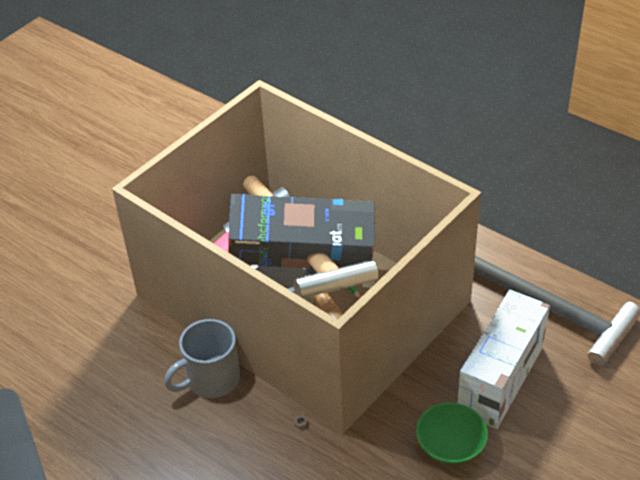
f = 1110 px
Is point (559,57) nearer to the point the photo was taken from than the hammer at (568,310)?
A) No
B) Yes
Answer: A)
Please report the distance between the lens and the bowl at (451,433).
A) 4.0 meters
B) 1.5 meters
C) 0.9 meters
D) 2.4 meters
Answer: B)
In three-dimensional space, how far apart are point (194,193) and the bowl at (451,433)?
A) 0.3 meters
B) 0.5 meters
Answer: B)
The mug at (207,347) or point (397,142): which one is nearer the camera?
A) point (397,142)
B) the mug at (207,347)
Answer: B)
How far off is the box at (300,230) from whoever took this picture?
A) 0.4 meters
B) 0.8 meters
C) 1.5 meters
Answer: C)
